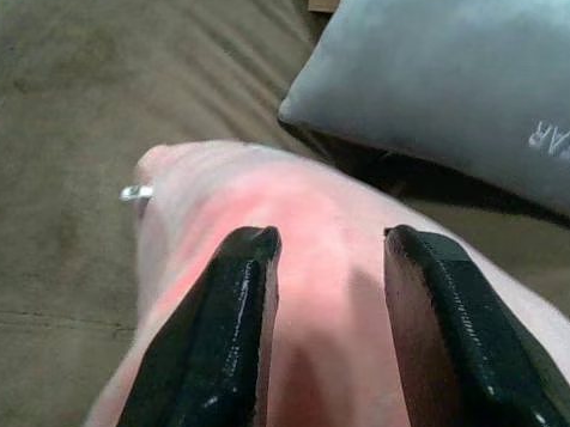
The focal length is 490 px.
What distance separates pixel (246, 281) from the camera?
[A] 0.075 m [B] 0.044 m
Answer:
[A] 0.075 m
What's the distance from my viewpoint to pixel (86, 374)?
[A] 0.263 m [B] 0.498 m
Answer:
[A] 0.263 m
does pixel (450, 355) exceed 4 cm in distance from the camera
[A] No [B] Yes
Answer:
[B] Yes
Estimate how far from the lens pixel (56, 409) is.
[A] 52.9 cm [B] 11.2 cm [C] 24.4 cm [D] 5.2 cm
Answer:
[C] 24.4 cm
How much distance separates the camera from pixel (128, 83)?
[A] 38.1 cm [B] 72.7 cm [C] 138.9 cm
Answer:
[A] 38.1 cm
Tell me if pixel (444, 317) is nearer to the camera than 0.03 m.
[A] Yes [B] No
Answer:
[B] No
